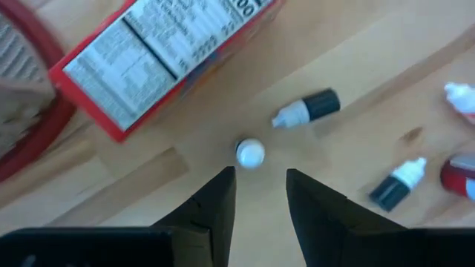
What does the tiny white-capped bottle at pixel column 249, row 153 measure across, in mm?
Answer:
19 millimeters.
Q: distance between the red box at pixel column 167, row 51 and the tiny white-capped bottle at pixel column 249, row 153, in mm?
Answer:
79 millimeters.
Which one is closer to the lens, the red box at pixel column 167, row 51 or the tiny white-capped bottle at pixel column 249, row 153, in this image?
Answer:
The red box.
